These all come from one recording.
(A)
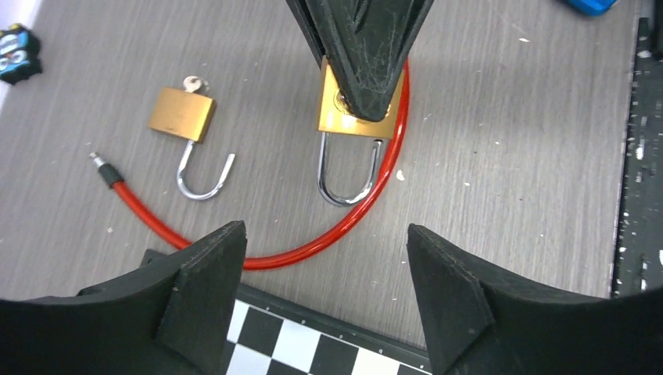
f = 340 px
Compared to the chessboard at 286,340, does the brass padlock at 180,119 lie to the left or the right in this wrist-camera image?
left
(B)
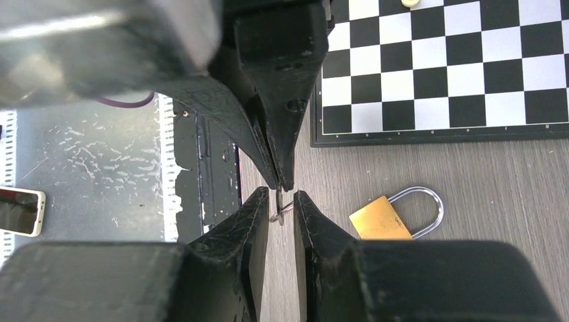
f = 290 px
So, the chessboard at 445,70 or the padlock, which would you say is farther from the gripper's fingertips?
chessboard
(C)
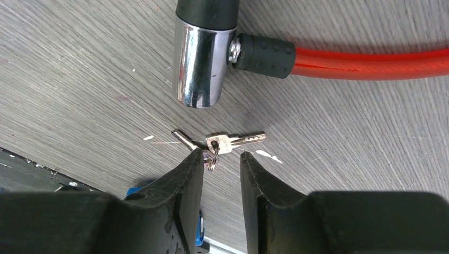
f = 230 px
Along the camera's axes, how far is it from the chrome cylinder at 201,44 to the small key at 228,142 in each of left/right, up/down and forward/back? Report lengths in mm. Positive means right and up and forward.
+11, -42, +74
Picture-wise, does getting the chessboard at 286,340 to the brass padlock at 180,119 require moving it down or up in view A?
up
